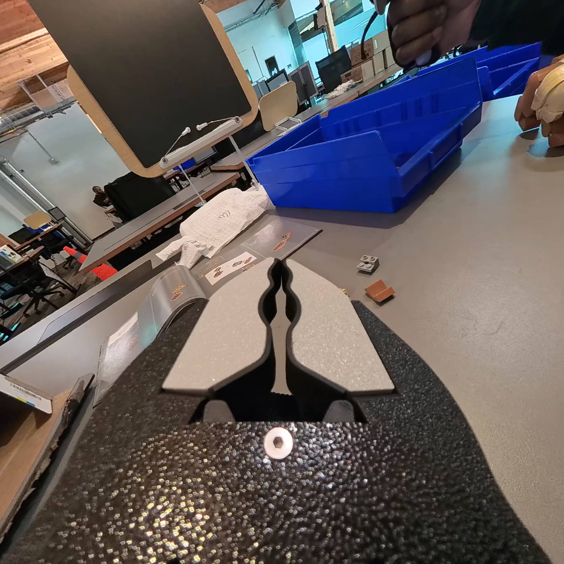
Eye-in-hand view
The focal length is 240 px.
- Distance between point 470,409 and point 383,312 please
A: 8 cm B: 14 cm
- A
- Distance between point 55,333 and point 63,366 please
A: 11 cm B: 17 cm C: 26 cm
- B
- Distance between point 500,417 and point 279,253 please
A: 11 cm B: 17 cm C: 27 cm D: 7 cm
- C
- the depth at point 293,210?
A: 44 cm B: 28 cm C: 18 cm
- A
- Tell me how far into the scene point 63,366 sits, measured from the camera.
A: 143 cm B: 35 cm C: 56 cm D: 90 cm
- B
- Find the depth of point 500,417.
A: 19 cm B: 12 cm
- B
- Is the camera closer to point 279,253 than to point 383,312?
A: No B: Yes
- A
